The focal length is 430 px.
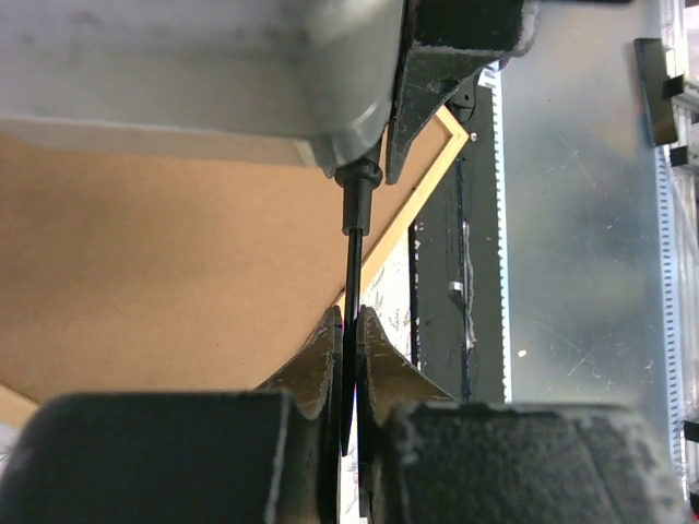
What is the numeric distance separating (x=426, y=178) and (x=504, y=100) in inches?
6.57

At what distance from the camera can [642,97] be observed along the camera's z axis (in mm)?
642

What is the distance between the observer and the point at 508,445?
0.104 ft

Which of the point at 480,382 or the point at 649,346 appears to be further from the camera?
the point at 649,346

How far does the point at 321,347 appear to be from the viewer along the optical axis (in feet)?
0.342

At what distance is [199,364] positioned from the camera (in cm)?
30.9

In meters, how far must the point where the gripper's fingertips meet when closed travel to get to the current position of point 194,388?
0.206

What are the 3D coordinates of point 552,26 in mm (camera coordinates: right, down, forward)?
(251, -304, 543)

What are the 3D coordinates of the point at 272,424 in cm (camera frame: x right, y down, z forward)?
(-0.6, 1.3, 3.3)

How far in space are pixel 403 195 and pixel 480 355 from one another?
18.7 centimetres

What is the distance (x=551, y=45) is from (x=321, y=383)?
604mm

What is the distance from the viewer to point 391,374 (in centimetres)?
8.7

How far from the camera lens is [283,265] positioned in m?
0.345

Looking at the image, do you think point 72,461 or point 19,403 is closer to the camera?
point 72,461

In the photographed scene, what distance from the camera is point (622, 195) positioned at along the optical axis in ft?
1.964

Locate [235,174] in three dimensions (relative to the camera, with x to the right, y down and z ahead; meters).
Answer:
(-0.093, -0.069, 0.330)

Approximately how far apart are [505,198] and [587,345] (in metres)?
0.227

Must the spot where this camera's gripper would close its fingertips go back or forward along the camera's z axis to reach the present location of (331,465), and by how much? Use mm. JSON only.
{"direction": "back", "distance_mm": 95}

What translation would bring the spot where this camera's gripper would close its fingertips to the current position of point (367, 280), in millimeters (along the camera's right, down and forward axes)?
(12, -5, 235)

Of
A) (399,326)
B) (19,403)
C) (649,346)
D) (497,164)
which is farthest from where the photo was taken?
(649,346)

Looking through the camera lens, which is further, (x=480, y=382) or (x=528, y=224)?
(x=528, y=224)

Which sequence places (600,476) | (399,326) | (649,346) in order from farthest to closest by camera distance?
(649,346), (399,326), (600,476)

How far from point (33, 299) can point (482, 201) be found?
1.320ft

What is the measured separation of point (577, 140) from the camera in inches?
21.84

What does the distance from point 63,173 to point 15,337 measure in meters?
0.107

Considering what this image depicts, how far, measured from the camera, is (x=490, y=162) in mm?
473

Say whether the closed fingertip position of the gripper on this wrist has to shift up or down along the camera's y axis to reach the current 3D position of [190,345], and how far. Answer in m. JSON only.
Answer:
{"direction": "down", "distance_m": 0.039}
